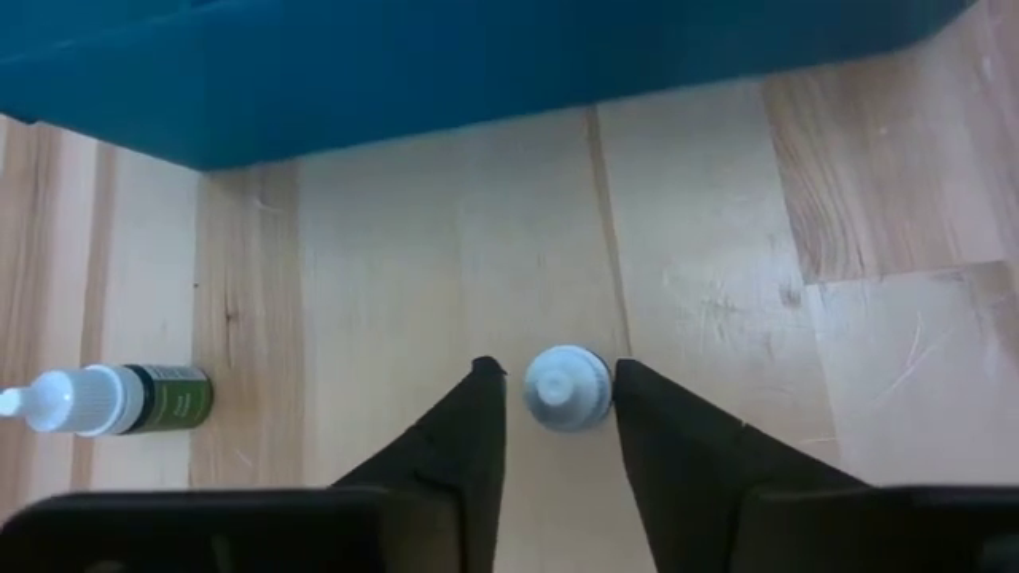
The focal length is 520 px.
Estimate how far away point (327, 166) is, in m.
0.162
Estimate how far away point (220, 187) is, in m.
0.170
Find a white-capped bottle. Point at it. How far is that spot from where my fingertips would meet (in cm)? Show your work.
Where the fingertips would meet: at (561, 379), depth ~ 10.9 cm
White-capped bottle: at (97, 400), depth ~ 12.4 cm
Forward = object depth - fingertip depth = 12.4 - 10.9 = 1.5 cm
Right of the fingertips ~ -11.0 cm
Down from the fingertips ~ 0.8 cm
Straight-line distance = sqrt(forward**2 + right**2 + down**2) = sqrt(1.5**2 + (-11.0)**2 + 0.8**2) = 11.1 cm
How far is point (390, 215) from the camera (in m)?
0.154
